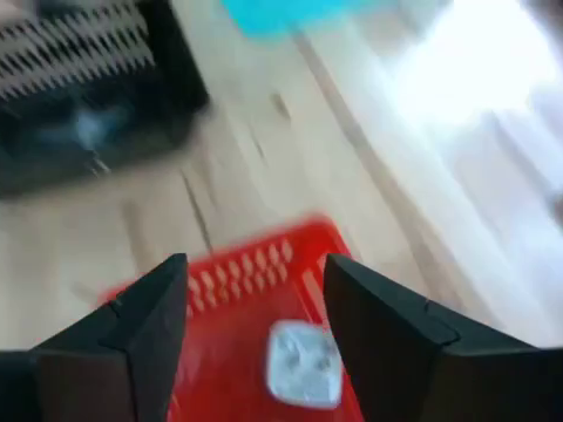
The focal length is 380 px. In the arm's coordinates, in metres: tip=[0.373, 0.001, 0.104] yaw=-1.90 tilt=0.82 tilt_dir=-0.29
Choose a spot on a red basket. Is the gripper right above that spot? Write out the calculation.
Red basket: pixel (256, 283)
Where the gripper would land: (252, 334)
Offset right in the picture ≈ 0.002 m
Offset up in the picture ≈ 0.025 m
Picture right, in the arm's axes = (cos(yaw), sin(yaw)) = (cos(-1.90), sin(-1.90)) = (-0.323, -0.946)
Picture up, in the arm's axes = (-sin(yaw), cos(yaw)) = (0.946, -0.323)
Move = offset right · picture right + offset up · picture up = 0.002 · (-0.323, -0.946) + 0.025 · (0.946, -0.323) = (0.023, -0.010) m
Target = tip + move = (0.373, 0.001) + (0.023, -0.010) = (0.396, -0.009) m
Length of the move = √(0.023² + (-0.010)²) = 0.025 m
Lined up (within 0.02 m)? 0.025 ≥ 0.02, so no
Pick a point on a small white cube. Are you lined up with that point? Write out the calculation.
Small white cube: pixel (305, 365)
Where the gripper would land: (252, 334)
Offset right in the picture ≈ 0.022 m
Offset up in the picture ≈ -0.019 m
Picture right, in the arm's axes = (cos(yaw), sin(yaw)) = (cos(-1.90), sin(-1.90)) = (-0.323, -0.946)
Picture up, in the arm's axes = (-sin(yaw), cos(yaw)) = (0.946, -0.323)
Move = offset right · picture right + offset up · picture up = 0.022 · (-0.323, -0.946) + (-0.019) · (0.946, -0.323) = (-0.025, -0.015) m
Target = tip + move = (0.373, 0.001) + (-0.025, -0.015) = (0.348, -0.014) m
Length of the move = √((-0.025)² + (-0.015)²) = 0.029 m
Lined up (within 0.02 m)? 0.029 ≥ 0.02, so no
